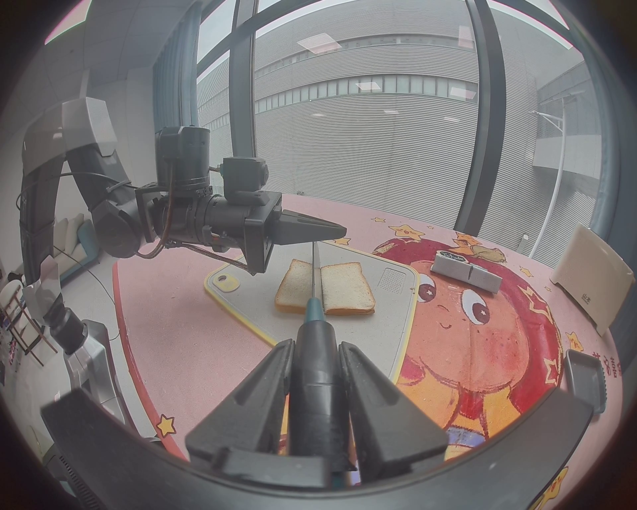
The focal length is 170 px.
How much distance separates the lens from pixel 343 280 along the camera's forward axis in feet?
0.671

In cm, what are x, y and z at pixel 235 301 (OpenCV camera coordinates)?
(-9.5, 5.6, 18.8)

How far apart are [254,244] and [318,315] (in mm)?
80

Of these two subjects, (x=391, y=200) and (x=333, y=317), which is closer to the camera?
(x=333, y=317)

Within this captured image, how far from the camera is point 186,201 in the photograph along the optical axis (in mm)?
145

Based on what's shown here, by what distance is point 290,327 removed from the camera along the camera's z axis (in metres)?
0.162

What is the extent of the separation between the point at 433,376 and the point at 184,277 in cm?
33.2

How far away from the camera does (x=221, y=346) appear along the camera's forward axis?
0.463 feet

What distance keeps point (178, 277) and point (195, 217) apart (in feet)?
0.472

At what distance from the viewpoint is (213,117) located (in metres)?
1.220

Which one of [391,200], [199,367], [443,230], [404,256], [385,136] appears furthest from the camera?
[391,200]

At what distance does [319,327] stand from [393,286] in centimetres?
16.0

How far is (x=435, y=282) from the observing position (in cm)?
21.8

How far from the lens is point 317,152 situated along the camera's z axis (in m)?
0.938

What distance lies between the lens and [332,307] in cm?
17.0

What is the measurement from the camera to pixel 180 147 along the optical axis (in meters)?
0.111

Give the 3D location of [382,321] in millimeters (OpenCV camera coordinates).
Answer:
(69, 70, 167)

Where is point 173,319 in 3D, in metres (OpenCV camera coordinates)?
(-0.169, 0.077, 0.160)

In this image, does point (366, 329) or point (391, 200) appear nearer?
point (366, 329)

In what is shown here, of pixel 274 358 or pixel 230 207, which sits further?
pixel 230 207

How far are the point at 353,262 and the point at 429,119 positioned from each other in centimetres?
81.8

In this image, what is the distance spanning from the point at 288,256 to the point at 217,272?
110mm

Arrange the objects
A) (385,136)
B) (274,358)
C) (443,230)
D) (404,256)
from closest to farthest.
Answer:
(274,358) < (404,256) < (443,230) < (385,136)
